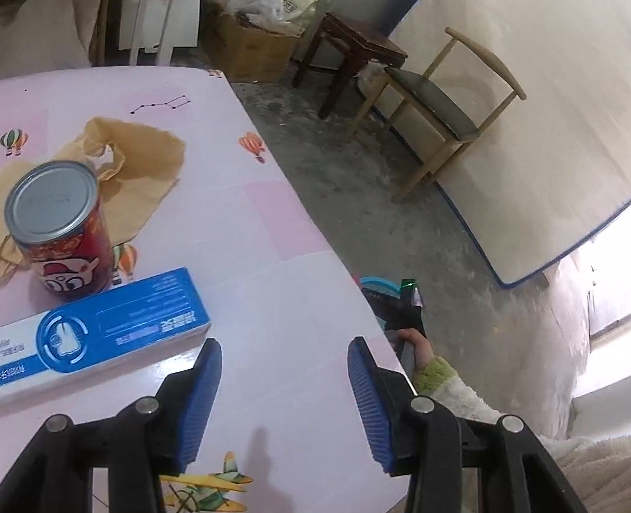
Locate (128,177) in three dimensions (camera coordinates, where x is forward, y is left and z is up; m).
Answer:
(0.259, 0.175, 0.077)

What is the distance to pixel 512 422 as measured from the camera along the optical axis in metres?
0.066

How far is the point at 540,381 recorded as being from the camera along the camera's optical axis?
122.9 cm

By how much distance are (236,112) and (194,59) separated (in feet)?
4.044

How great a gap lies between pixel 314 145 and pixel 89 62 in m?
0.988

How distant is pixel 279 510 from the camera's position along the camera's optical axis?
0.591ft

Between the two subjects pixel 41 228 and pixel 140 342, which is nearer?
pixel 41 228

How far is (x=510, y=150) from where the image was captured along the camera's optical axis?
3.990 feet

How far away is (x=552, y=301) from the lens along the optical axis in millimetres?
1714

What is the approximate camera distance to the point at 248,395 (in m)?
0.220

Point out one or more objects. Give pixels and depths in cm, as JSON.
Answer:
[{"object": "silver lid", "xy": [60, 231], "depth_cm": 12.9}, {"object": "blue-and-white toothpaste carton", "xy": [77, 345], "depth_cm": 15.1}, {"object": "crumpled brown paper bag", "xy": [139, 165], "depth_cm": 25.5}, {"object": "table", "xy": [275, 227], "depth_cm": 31.5}]

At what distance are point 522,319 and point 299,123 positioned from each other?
1454mm

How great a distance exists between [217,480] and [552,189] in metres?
1.539

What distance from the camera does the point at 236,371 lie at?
8.90 inches

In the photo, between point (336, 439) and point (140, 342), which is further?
point (336, 439)

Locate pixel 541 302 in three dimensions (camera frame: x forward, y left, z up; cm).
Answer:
(160.2, -141.3, -26.3)

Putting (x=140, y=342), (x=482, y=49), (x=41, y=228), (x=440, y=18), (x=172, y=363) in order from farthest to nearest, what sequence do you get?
(x=440, y=18), (x=482, y=49), (x=172, y=363), (x=140, y=342), (x=41, y=228)

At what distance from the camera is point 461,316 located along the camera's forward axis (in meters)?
1.143
